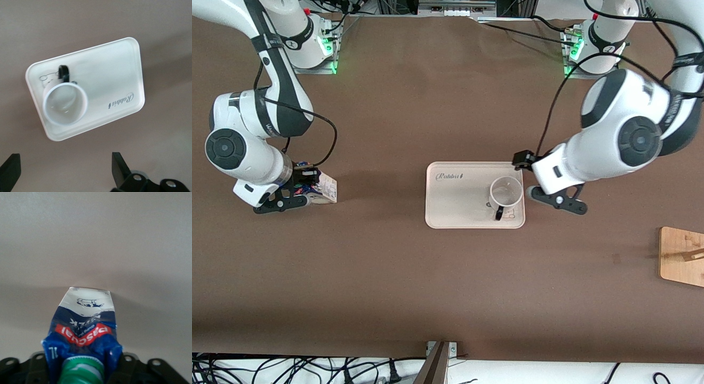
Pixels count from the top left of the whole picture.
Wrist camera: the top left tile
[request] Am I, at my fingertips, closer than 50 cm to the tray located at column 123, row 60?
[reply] yes
